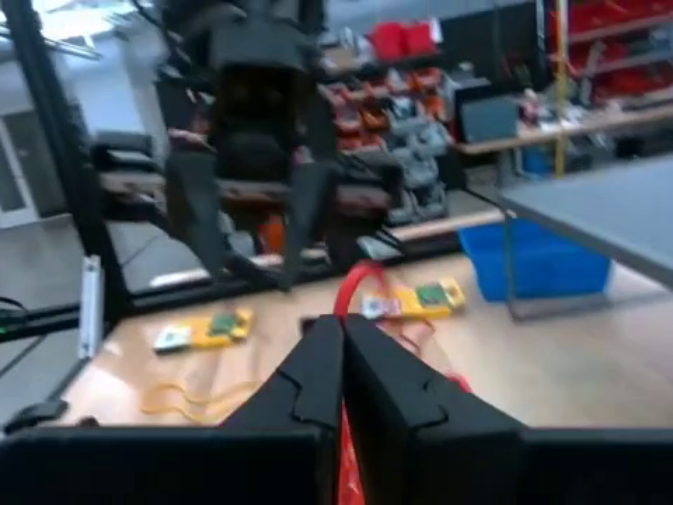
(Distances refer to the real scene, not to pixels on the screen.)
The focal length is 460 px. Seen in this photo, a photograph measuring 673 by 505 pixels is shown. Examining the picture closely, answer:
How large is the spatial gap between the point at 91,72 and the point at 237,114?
15.792 feet

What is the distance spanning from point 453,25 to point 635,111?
2.215 metres

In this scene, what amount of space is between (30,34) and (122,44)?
4246 millimetres

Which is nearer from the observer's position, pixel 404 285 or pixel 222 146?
pixel 222 146

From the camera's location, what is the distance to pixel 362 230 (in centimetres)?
30.9

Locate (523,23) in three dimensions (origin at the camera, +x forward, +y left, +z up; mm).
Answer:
(4072, -1608, 1987)

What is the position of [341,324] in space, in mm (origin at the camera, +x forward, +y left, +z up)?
(100, -1, -16)

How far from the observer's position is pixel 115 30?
4.054 m

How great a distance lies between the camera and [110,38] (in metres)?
4.066

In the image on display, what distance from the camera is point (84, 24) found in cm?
400.0

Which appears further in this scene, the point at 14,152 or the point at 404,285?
the point at 14,152

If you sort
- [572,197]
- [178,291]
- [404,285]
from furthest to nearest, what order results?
[178,291] > [404,285] > [572,197]

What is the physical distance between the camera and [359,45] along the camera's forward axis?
6.982 ft

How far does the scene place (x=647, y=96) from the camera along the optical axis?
8.117ft

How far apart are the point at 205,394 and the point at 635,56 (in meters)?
4.335

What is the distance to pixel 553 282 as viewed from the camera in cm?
51.8

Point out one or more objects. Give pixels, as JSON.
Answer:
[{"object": "red rubber band", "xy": [347, 295]}]

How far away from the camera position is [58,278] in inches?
132.45
